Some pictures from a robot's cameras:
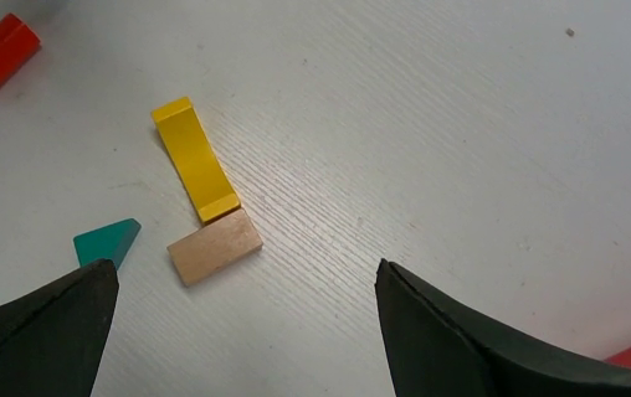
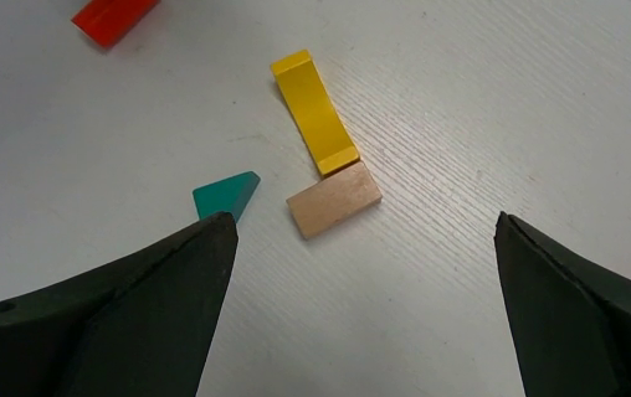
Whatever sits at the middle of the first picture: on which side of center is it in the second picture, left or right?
right
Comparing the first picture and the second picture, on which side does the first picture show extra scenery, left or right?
right
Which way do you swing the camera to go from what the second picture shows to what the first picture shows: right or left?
right
